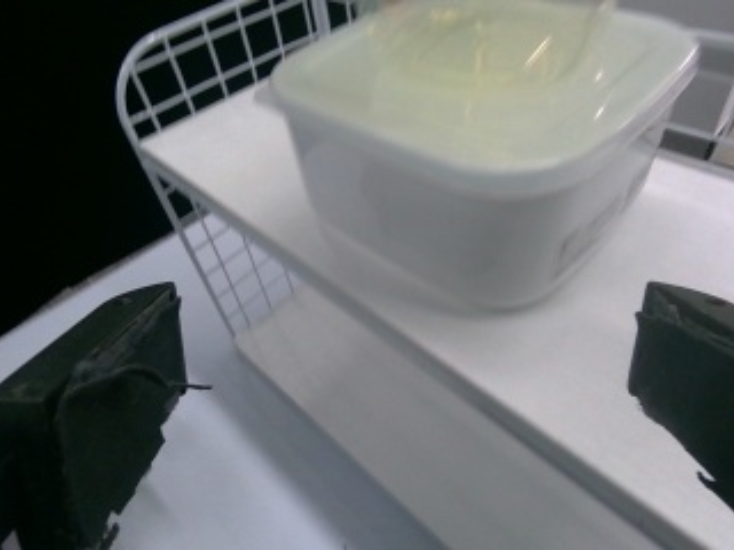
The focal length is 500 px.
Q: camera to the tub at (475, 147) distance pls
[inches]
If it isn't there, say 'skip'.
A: 5.3 inches
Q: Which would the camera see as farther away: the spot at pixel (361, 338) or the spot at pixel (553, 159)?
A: the spot at pixel (361, 338)
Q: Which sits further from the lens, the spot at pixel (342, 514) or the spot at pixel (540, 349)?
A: the spot at pixel (342, 514)
